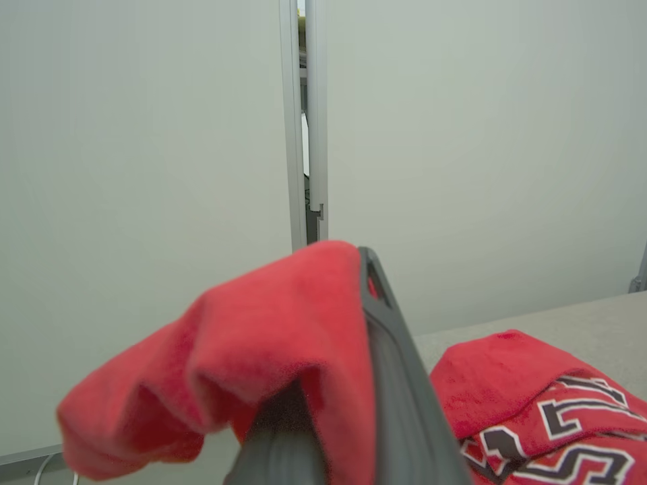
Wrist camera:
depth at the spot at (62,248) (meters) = 0.561
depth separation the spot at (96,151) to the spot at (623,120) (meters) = 0.260
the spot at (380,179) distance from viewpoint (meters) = 0.673
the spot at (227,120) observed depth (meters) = 0.573
